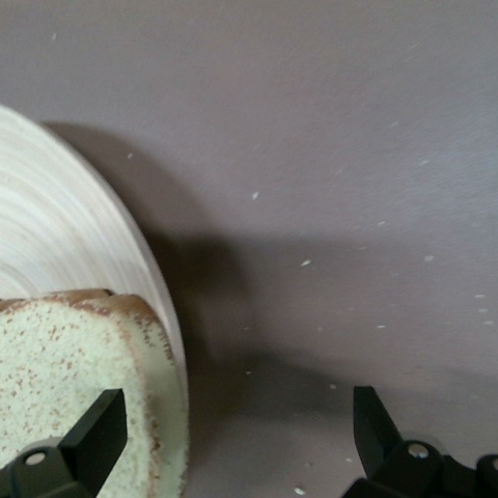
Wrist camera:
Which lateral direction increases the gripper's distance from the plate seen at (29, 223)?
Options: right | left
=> right
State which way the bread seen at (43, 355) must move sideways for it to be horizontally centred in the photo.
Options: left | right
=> right
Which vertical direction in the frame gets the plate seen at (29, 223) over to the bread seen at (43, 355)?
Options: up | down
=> down
